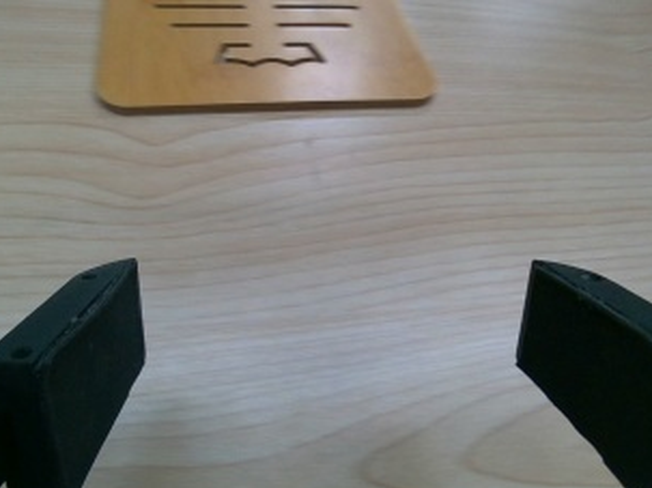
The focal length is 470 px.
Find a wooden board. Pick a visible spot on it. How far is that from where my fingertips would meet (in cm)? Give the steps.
Where the fingertips would meet: pixel (330, 289), depth ≈ 11.4 cm
Wooden board: pixel (203, 52), depth ≈ 19.7 cm
Ahead = object depth − fingertip depth = 19.7 − 11.4 = 8.3 cm
Right of the fingertips ≈ -4.7 cm
Down from the fingertips ≈ -9.5 cm
Total distance = √(ahead² + right² + down²) = √(8.3² + (-4.7)² + (-9.5)²) = 13.5 cm
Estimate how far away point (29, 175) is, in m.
0.159
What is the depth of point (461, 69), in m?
0.214
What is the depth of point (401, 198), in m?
0.169
